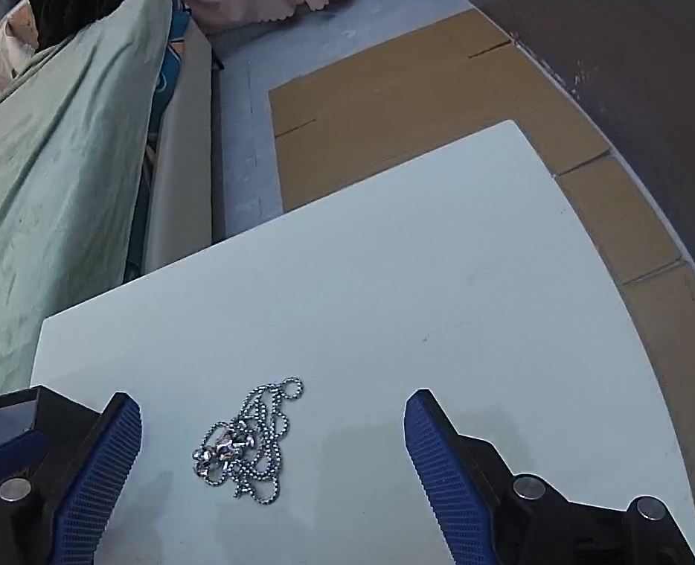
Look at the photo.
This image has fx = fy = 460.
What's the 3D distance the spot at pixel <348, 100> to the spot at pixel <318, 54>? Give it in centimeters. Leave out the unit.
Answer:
30.7
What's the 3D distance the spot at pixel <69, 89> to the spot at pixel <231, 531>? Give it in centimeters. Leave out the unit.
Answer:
87.4
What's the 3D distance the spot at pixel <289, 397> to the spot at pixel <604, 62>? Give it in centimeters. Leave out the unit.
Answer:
76.5
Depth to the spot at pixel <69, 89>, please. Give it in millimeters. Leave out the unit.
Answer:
725
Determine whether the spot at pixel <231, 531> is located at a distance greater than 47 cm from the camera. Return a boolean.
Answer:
false
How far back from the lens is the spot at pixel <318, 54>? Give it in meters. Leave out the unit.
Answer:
1.280
